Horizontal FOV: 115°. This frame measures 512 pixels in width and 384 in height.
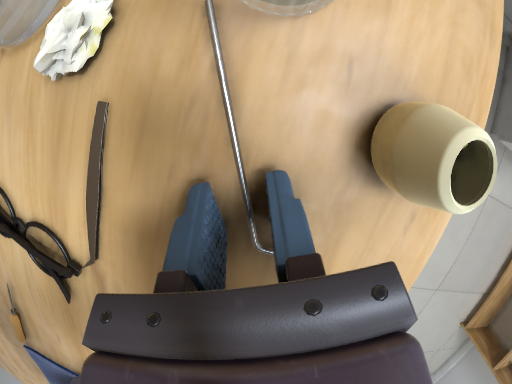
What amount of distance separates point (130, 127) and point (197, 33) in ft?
0.20

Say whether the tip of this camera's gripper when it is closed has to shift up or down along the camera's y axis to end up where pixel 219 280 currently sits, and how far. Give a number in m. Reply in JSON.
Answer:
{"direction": "down", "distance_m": 0.032}

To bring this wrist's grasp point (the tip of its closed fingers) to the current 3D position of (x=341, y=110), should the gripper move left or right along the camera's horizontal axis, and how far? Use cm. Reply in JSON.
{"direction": "right", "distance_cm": 5.0}

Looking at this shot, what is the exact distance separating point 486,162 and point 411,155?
3.7cm

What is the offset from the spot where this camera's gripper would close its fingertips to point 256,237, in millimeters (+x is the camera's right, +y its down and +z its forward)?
(6, 19, 11)

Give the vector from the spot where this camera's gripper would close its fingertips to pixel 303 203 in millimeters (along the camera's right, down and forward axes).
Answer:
(32, -1, 7)

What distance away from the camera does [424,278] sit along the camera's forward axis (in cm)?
108.8

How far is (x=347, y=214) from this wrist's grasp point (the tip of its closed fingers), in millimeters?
60

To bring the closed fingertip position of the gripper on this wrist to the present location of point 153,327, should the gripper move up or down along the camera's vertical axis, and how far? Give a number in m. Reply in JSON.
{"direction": "down", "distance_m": 0.030}

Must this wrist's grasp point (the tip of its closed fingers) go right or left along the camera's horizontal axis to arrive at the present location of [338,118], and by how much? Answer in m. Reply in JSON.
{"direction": "right", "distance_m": 0.048}

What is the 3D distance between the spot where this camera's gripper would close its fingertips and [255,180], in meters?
0.01

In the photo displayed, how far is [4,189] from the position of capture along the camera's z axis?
0.14m

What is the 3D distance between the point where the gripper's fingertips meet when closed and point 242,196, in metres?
0.006

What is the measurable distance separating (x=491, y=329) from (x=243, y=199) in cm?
235.9

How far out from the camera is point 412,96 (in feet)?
0.38

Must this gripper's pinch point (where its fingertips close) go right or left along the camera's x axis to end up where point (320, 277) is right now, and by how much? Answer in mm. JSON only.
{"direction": "right", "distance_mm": 23}

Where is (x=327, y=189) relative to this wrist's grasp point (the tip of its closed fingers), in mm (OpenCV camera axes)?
(45, -8, 4)

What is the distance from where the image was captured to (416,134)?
84mm

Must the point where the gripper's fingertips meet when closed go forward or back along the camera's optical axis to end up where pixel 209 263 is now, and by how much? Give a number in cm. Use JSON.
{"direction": "back", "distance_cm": 3.5}

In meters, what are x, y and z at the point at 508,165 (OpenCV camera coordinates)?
(1.331, -0.140, 0.864)
